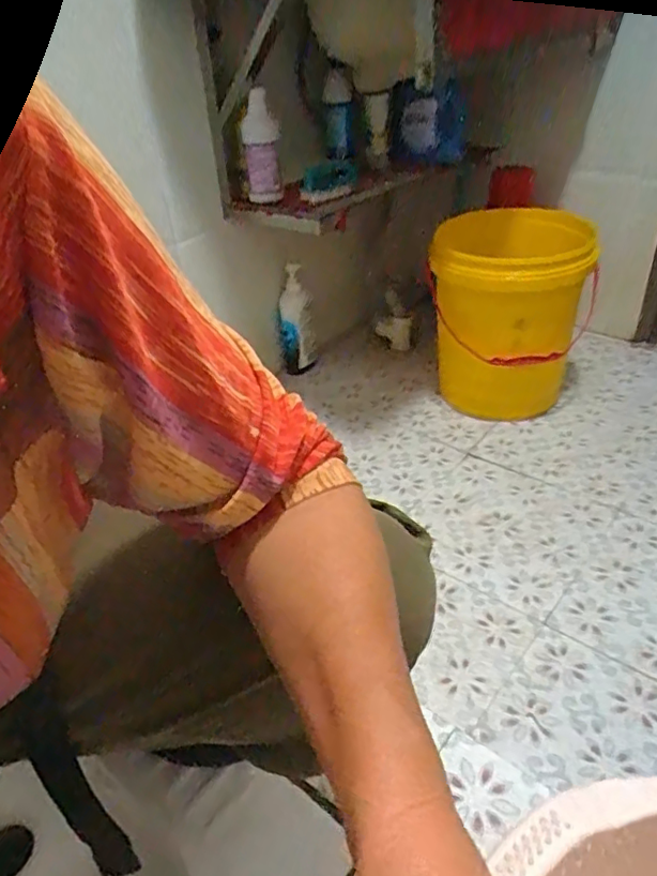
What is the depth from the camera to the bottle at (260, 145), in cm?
117.3
